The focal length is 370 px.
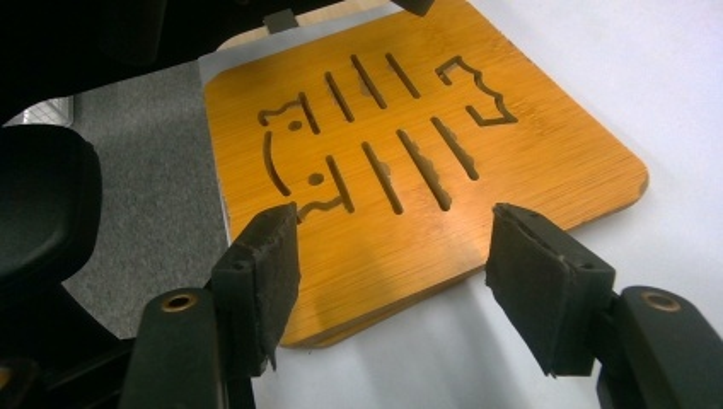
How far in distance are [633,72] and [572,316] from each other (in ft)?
0.50

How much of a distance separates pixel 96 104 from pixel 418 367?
1.56 meters

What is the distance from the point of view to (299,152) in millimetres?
153

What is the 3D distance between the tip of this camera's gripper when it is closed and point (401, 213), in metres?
0.02

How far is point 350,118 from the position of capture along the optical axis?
0.536 ft

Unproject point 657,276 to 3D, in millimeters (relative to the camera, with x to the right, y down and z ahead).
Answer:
(94, 23, 117)

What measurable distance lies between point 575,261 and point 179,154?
3.933 ft

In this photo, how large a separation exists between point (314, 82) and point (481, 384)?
0.464 feet

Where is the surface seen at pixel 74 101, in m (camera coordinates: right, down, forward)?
(-1.025, -0.371, 1.311)

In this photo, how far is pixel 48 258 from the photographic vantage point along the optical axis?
0.14 metres

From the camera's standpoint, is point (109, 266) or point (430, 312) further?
point (109, 266)

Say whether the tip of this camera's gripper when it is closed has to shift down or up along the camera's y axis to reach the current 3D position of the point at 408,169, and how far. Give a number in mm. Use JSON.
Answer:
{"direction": "up", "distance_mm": 20}

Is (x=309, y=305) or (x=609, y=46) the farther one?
(x=609, y=46)

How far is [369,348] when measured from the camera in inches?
4.61

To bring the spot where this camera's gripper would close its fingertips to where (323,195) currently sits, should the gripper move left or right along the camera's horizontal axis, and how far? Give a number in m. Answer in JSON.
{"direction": "left", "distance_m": 0.023}

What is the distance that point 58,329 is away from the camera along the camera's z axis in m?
0.20

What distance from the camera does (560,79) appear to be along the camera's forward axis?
0.553ft

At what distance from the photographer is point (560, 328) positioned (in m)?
0.07

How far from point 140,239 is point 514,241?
106.3 cm

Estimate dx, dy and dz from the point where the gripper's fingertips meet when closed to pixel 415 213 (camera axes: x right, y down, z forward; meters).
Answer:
(0.010, -0.004, 0.018)

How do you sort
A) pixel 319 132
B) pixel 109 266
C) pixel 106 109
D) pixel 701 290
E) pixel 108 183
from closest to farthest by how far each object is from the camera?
1. pixel 701 290
2. pixel 319 132
3. pixel 109 266
4. pixel 108 183
5. pixel 106 109

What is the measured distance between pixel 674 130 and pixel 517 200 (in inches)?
3.05

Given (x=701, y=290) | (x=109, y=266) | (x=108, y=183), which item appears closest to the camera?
(x=701, y=290)

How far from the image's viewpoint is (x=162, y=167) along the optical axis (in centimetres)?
108.1

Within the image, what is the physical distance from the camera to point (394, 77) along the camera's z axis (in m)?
0.17

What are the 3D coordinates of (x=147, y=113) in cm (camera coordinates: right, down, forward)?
(-71.1, -30.6, 122.4)

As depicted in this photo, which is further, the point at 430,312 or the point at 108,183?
the point at 108,183
